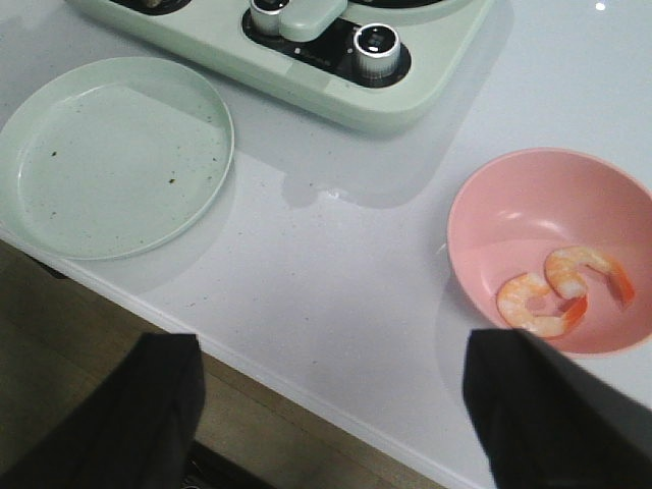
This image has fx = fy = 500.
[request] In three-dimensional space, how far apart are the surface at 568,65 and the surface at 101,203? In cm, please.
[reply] 40.0 centimetres.
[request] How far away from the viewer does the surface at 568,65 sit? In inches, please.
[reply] 17.0 inches.
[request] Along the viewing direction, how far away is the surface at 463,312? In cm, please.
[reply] 34.2 centimetres.
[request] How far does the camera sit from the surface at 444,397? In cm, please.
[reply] 31.8 centimetres.
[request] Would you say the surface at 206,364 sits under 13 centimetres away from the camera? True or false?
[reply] False.
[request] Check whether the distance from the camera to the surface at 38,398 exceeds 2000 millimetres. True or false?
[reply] False.
